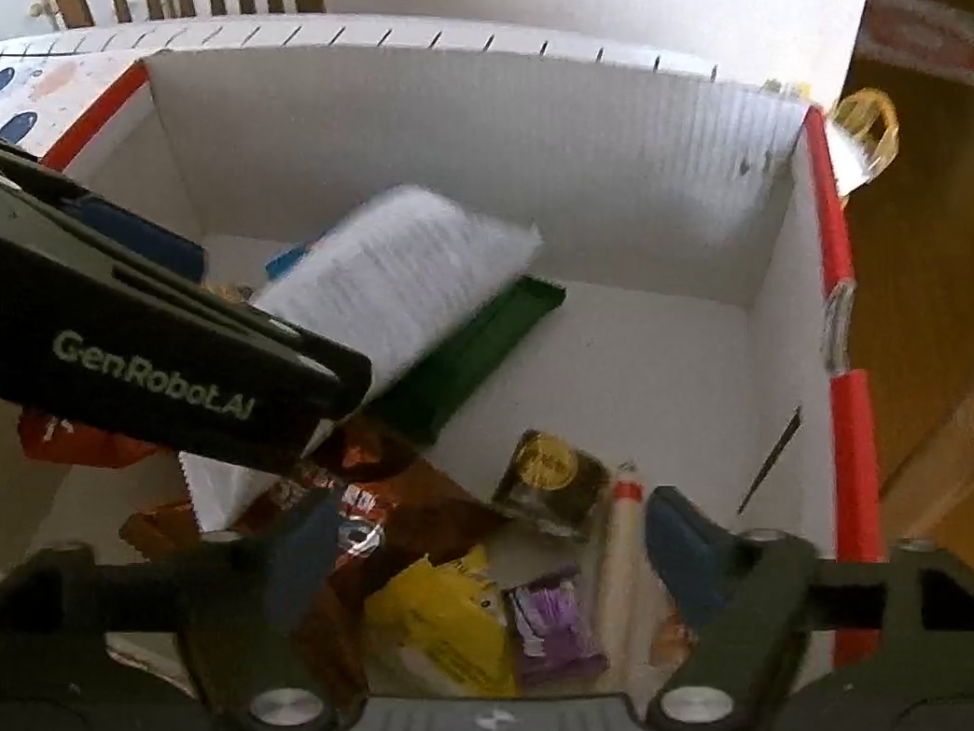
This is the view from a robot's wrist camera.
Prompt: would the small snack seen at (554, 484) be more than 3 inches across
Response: nope

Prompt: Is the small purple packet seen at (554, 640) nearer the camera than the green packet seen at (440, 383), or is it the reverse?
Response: the small purple packet

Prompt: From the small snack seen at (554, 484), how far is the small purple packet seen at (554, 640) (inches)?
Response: 1.9 inches

